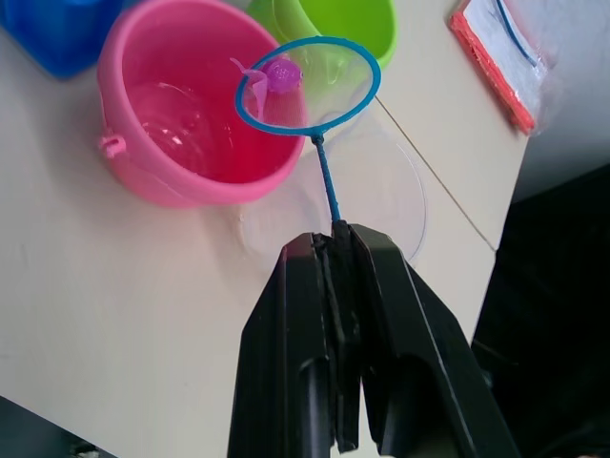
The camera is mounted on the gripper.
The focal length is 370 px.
**Could you tell me how far apart the pink fish at <283, 72> and pixel <118, 414> really are (centimeters)?**
20.9cm

**what's the real distance pixel <125, 184> to pixel <233, 226>
Answer in centimeters.**
7.8cm

**Estimate how far from the lens the pink fish at <283, 72> is. Answer in centimeters.**
19.5cm

**If I'm looking through this camera, how far away is pixel <82, 379> (centimeters)?**
20.4cm

**Find the distance between pixel <82, 379> and pixel <175, 104>. Answer in centimeters.**
17.5cm

**What's the distance from my viewpoint to pixel <175, 104> (centimeters)?**
25.1cm

**Along the viewing direction, how far away is pixel <118, 414> (centimeters)?**
21.1cm

**How far from pixel <266, 188> is pixel <306, 75> (centimeters)?**
6.2cm

